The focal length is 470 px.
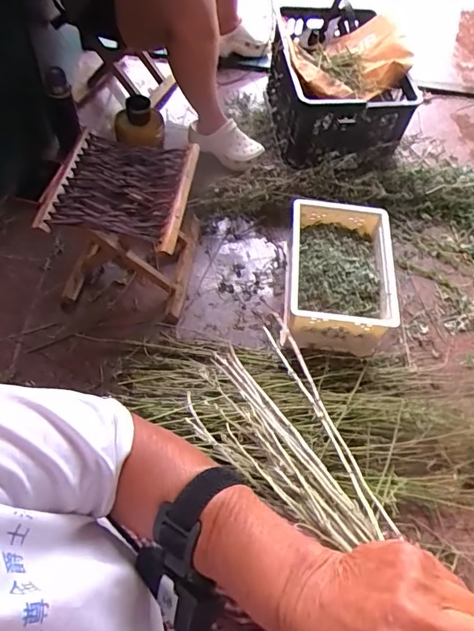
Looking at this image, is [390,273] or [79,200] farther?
[390,273]

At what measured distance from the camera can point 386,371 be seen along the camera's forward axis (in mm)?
1131

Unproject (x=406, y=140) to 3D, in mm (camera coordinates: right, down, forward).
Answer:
(540, -557, 1486)

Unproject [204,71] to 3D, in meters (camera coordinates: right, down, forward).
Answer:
(-0.098, -0.729, 1.396)

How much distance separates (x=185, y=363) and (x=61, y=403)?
2.421 ft

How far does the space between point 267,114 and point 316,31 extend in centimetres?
30.6

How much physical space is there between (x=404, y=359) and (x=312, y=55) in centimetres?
103.7

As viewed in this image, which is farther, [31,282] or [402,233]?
[402,233]

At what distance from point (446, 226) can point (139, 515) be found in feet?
4.59

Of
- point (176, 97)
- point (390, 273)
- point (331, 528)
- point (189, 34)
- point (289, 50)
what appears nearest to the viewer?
point (331, 528)

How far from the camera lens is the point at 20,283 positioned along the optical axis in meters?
1.21

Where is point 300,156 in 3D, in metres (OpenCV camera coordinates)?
(0.197, -0.496, 1.457)

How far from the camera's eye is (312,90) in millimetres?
1405

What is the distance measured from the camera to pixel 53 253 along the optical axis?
1257 mm

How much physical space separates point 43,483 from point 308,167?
1.27 m

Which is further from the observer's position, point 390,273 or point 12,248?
point 12,248

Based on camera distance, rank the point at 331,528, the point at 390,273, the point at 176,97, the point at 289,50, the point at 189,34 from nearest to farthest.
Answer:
the point at 331,528 → the point at 390,273 → the point at 189,34 → the point at 289,50 → the point at 176,97

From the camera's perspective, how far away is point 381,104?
1.33 metres

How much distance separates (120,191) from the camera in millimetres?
1016

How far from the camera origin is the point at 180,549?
315 mm

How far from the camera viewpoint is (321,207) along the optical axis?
122.8 centimetres

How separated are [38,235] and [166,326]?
0.44m

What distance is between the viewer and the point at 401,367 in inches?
45.23
